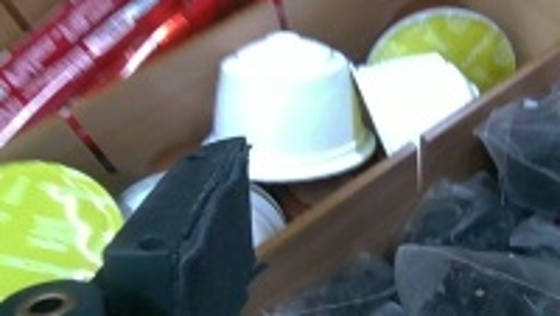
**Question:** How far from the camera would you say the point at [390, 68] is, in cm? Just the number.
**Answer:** 18.0

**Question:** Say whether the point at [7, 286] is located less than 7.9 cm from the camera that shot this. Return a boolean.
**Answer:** false

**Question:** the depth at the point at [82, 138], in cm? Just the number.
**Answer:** 18.7

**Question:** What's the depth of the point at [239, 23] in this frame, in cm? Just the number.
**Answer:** 18.6

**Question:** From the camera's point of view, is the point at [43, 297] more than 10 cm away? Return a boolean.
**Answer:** false

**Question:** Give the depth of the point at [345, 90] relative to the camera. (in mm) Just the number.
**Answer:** 174

